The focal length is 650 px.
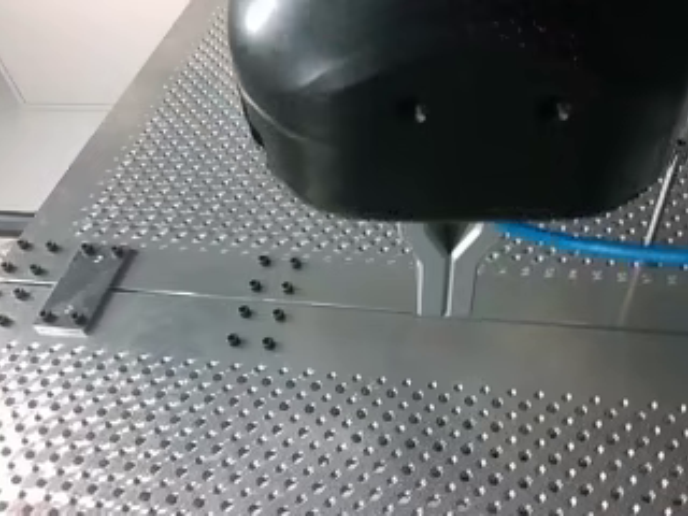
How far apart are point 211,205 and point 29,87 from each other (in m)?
1.70

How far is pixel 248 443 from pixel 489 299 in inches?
8.89

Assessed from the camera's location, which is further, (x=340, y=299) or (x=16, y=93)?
(x=16, y=93)

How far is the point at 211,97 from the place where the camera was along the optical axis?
2.643 ft

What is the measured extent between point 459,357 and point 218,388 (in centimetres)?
19.1

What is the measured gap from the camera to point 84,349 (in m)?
0.57

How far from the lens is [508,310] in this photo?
53.4 cm

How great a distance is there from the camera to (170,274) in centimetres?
61.2

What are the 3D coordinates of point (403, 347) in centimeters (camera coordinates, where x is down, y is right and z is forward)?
(7.2, 4.8, 52.3)

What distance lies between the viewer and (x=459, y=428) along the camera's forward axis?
0.47 meters

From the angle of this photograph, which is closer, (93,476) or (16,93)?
(93,476)

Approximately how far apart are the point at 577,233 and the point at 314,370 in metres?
0.27

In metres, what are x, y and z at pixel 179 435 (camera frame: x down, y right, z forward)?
(0.133, -0.122, 0.497)

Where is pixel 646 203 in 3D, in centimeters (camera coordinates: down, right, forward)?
(-5.2, 28.3, 59.6)

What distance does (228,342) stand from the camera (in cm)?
54.7

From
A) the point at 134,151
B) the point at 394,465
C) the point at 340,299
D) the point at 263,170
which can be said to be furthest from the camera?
the point at 134,151

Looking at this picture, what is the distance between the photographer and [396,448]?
1.521 feet

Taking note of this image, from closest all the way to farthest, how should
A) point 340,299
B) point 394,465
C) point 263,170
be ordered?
point 394,465 < point 340,299 < point 263,170

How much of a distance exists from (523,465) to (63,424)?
0.35 meters

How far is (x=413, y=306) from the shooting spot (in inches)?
21.61

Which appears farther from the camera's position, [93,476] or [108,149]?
[108,149]

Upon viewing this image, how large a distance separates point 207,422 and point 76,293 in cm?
19.4

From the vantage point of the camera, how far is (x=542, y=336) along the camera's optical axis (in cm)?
51.1
